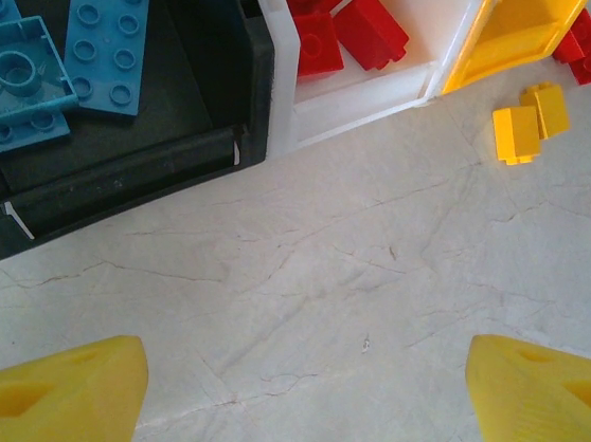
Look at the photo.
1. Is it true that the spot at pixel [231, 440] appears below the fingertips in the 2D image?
Yes.
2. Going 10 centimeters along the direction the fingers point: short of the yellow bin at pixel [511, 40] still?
Yes
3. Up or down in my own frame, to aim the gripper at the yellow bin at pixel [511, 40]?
The gripper should go up.
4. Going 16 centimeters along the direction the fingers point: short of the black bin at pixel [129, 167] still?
No
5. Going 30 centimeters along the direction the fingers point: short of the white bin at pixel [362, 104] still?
No
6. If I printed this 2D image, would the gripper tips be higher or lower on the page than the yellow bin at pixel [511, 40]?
The gripper tips are lower in the 2D image.
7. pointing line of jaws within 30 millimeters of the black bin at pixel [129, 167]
No
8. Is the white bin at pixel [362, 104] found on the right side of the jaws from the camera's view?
Yes
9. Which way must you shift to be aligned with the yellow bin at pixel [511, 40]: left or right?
Right, no doubt.
